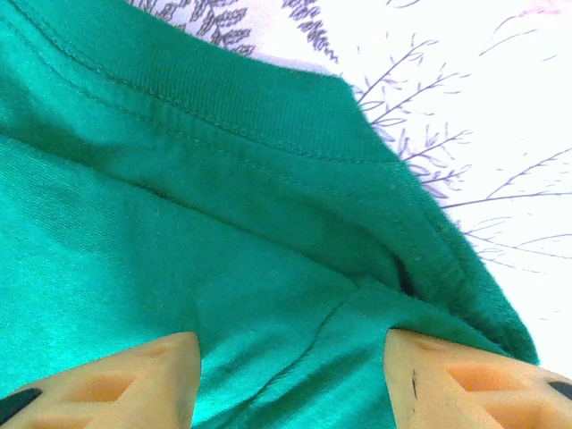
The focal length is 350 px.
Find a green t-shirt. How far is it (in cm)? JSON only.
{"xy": [195, 187], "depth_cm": 9.4}
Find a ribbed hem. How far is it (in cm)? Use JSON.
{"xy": [233, 91], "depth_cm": 8.7}
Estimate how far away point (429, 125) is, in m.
0.081
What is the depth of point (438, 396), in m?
0.063
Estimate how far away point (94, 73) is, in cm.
9.0
